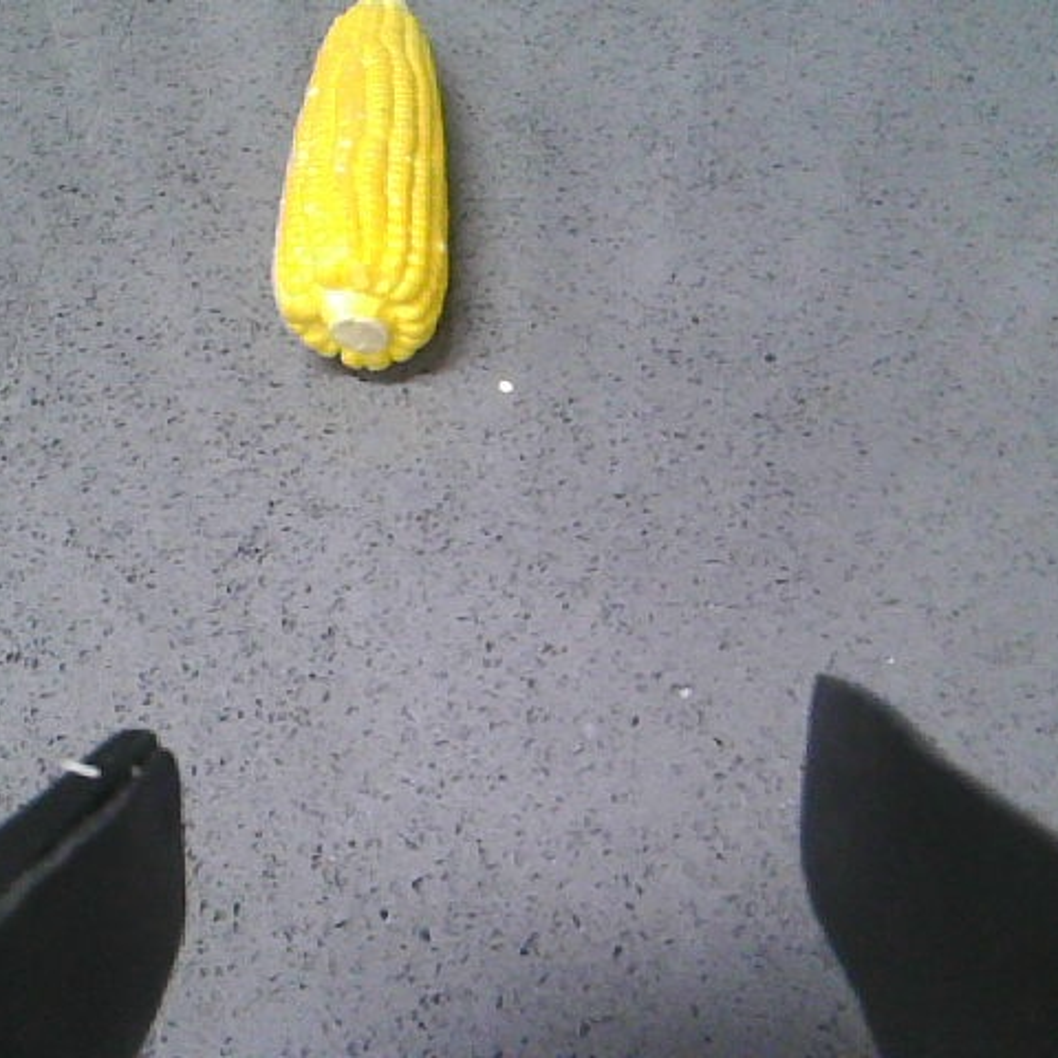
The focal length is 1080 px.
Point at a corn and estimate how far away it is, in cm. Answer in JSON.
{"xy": [360, 243], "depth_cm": 30.5}
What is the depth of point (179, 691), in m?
0.273
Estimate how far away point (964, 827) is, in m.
0.087
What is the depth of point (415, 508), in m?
0.305
